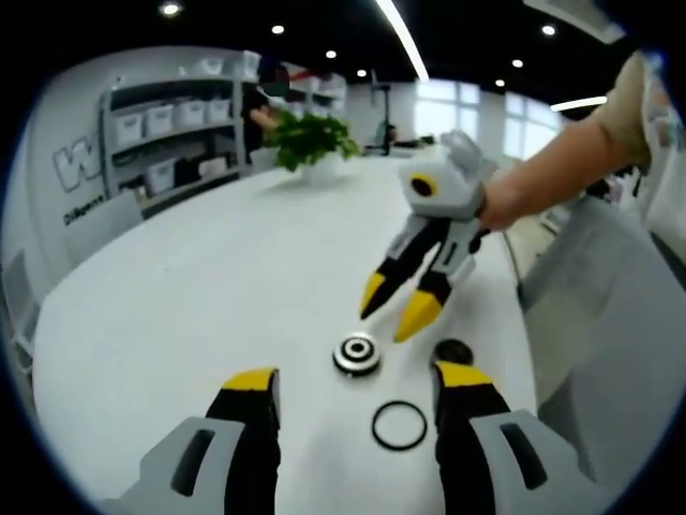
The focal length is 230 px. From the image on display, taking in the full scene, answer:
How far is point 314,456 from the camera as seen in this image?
0.123 meters

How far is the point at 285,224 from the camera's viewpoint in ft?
1.616

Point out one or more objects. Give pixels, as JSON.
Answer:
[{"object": "ring", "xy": [398, 425]}]

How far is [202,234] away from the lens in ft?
1.549

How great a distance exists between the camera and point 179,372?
17.0 cm

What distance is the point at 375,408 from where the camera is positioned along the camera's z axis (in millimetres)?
161

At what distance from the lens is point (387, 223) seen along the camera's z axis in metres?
0.484

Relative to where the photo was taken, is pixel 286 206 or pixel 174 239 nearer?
pixel 174 239

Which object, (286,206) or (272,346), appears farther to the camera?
(286,206)

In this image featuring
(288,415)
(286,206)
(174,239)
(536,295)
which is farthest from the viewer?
(286,206)

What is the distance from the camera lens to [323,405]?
163 mm

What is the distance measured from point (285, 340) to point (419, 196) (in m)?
0.198

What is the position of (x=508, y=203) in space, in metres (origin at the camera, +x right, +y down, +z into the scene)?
(0.177, -0.068, 0.207)

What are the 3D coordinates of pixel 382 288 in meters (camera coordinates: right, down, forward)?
(0.030, 0.024, 0.223)

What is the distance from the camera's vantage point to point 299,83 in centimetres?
267.5

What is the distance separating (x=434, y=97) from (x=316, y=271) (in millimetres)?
5228

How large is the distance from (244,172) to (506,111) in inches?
199.90

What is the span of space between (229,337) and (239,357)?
0.034 metres
